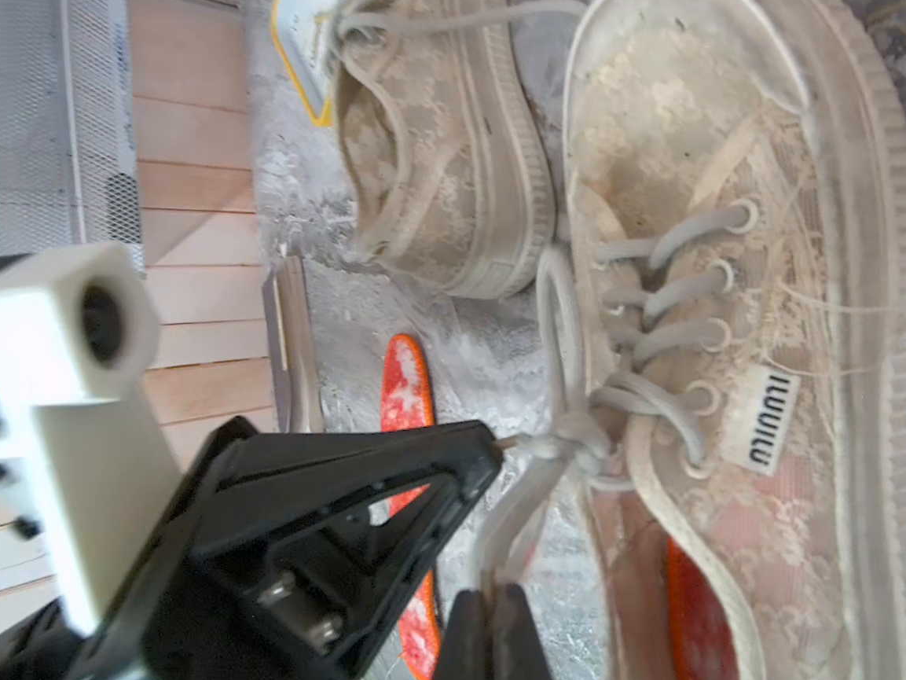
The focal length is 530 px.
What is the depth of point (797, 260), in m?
0.14
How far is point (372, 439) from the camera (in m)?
0.15
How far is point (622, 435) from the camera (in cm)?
14.1
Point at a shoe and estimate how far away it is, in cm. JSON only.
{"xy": [441, 149], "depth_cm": 23.5}
